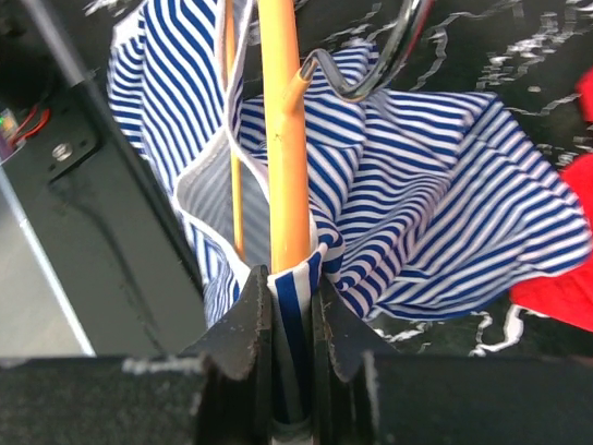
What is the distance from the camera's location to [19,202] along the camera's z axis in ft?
1.394

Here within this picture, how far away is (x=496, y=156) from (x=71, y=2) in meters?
0.432

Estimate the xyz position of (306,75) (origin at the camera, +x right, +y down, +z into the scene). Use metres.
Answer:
(0.003, -0.038, 0.111)

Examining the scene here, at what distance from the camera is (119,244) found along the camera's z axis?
400 millimetres

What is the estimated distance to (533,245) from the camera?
1.017 feet

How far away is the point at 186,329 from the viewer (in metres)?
0.381

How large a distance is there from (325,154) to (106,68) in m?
0.256

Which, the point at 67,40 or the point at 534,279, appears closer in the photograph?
the point at 534,279

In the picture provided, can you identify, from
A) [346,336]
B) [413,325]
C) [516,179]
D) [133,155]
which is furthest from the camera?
[133,155]

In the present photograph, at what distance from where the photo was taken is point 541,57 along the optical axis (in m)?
0.334

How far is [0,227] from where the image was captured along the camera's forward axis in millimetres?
430

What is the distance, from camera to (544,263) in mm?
308

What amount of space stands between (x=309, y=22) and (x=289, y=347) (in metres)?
0.339

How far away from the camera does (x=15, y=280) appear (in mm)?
423

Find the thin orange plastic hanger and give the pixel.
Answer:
[280,120]

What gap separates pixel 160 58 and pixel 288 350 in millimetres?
218

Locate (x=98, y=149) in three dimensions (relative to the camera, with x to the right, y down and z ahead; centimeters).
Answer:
(-19.1, -7.0, 41.1)

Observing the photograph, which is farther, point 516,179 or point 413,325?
point 413,325
